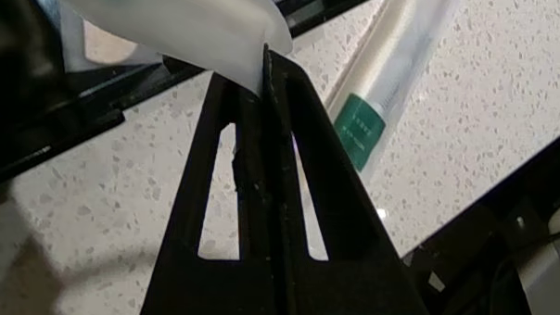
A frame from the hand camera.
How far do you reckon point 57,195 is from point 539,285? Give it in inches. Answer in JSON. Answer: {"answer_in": 16.5}
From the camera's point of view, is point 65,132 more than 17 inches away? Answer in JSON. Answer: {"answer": false}
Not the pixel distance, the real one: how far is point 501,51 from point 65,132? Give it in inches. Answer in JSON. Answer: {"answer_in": 10.8}
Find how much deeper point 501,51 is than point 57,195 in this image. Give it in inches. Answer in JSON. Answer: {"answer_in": 5.6}
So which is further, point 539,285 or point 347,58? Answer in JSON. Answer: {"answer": "point 539,285"}
